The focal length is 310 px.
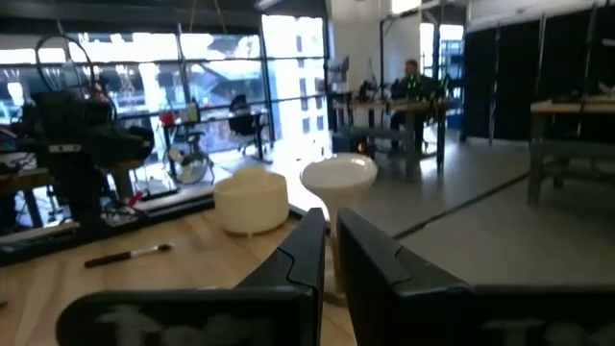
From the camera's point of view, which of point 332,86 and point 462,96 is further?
point 462,96

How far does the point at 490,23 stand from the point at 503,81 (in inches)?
31.56

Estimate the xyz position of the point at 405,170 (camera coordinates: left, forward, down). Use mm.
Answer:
(-1076, 3347, 6)

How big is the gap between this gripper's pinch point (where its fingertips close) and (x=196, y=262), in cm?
47.2

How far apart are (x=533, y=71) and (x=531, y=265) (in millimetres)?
3260

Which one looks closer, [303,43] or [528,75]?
[528,75]

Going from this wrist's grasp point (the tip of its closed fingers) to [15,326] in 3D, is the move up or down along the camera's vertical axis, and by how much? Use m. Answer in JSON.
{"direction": "down", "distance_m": 0.184}

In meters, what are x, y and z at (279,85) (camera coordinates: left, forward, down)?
(0.433, 5.109, -1.389)

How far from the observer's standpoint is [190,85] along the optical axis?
174.87 inches

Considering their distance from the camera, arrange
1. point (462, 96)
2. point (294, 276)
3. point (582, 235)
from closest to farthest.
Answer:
point (294, 276), point (582, 235), point (462, 96)

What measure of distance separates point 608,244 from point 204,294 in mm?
2664

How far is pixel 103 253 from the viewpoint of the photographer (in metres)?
0.58

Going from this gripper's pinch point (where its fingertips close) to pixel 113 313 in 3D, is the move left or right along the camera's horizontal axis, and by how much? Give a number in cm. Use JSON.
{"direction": "left", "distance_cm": 3.1}

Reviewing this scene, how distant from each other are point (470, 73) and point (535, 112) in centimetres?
257.0

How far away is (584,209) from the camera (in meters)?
2.35

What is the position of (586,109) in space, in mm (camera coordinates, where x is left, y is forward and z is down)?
(-1828, 2009, -395)

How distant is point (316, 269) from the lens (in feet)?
0.21

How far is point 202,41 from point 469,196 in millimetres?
3954

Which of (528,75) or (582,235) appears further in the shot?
(528,75)

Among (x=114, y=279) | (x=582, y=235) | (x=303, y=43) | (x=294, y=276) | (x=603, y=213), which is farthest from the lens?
(x=303, y=43)

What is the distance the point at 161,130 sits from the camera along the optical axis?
153.96 inches

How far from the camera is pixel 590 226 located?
2.10m

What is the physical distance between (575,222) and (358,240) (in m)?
2.85

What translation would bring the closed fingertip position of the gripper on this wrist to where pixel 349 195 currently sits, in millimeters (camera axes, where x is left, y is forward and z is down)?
(-38, 239, 10)

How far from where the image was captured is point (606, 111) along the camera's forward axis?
2.02 meters

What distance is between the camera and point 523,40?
3955 millimetres

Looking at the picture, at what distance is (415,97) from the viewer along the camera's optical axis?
11.273ft
